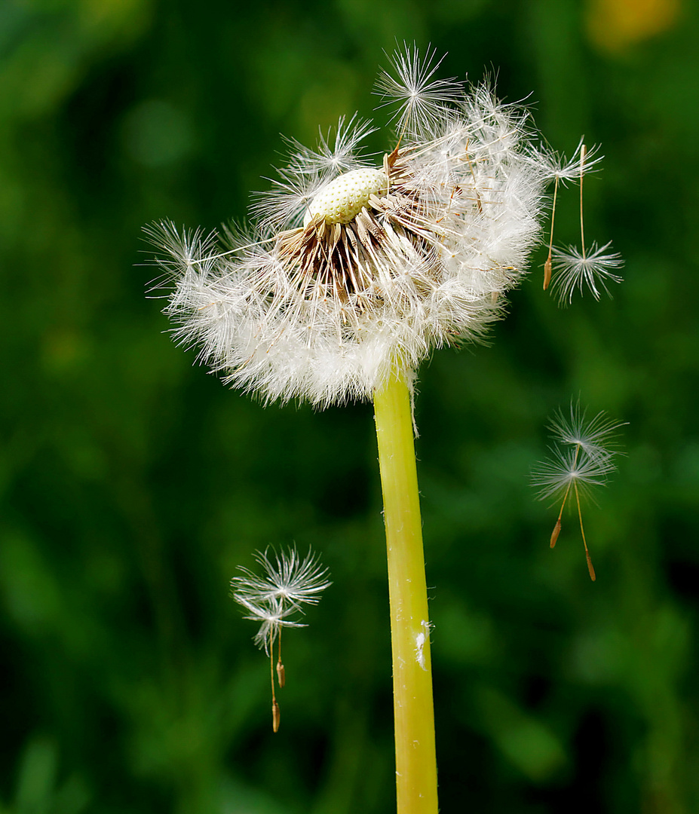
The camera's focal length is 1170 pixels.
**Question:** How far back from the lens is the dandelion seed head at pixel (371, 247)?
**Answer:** 0.116 metres

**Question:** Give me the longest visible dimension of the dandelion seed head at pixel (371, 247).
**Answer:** 0.042 metres

